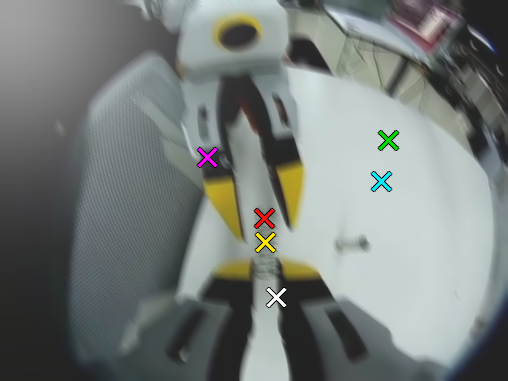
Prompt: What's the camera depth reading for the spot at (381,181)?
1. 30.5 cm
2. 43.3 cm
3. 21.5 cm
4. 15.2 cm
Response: 3

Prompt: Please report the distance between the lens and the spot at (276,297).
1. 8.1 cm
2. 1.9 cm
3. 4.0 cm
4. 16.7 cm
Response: 4

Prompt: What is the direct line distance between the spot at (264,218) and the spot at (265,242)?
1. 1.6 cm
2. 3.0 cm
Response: 2

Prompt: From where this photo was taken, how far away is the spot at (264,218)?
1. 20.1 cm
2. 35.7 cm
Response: 1

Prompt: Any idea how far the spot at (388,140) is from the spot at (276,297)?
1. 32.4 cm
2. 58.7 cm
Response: 1

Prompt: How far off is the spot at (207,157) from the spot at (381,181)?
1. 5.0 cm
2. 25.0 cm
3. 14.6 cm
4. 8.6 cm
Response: 2

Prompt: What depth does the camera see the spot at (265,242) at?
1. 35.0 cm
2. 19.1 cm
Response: 2

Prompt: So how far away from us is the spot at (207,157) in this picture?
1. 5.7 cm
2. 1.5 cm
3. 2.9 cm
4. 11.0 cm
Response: 4

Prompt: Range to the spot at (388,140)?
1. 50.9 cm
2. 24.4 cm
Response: 2

